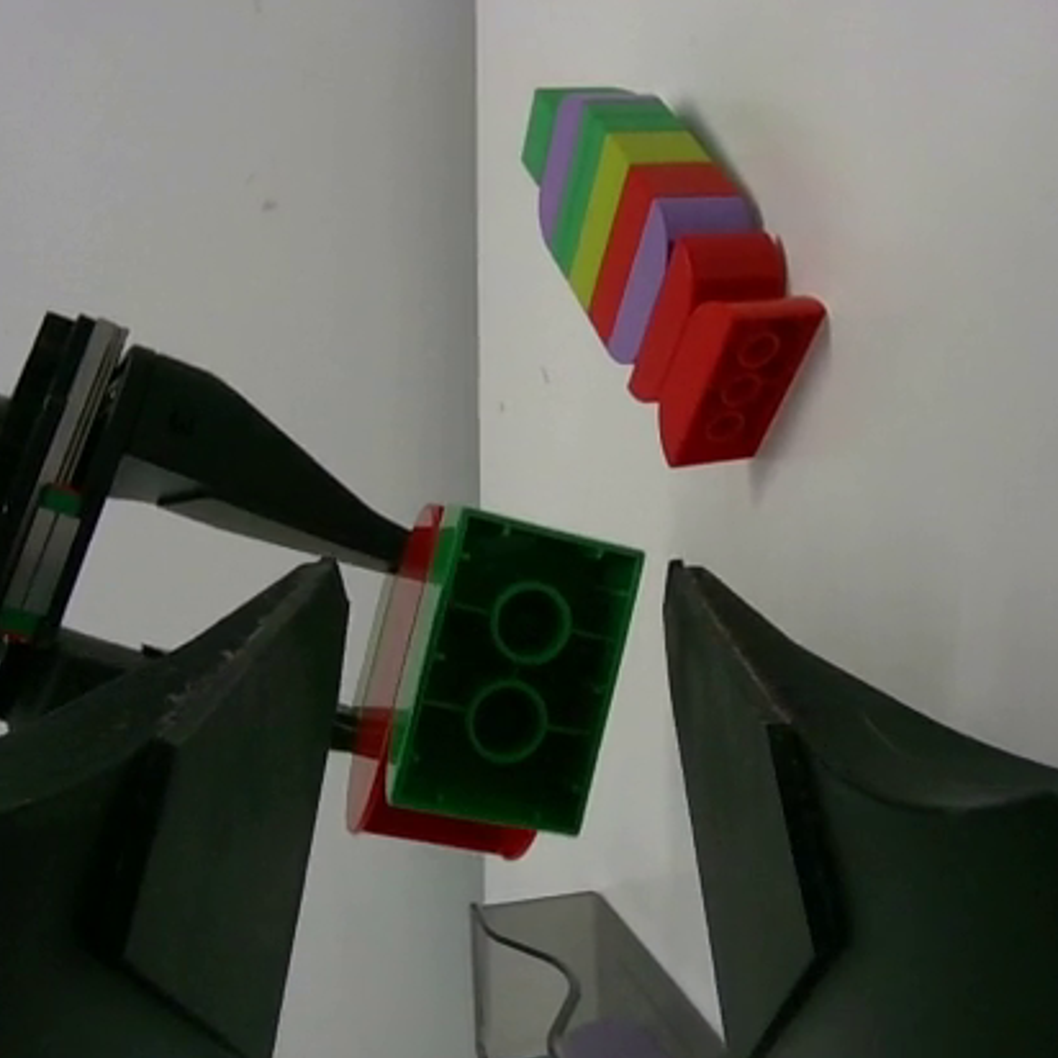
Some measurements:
Can you tell whether the green brick located at (527, 607) is broader than 0.057 m? Answer in JSON. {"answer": false}
From the green brick located at (527, 607), how far is the lime-green brick located at (545, 101) in meters? Answer in JSON. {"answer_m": 0.26}
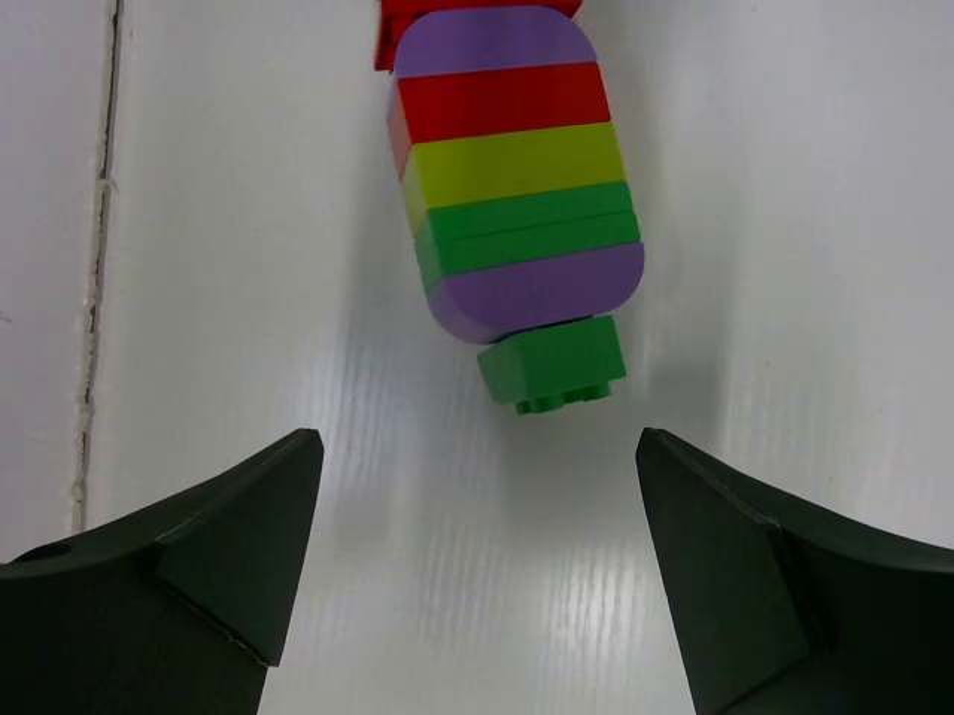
From the yellow-green brick located at (452, 172), how far is the green brick located at (544, 368) in meters? Answer in JSON. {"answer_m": 0.06}
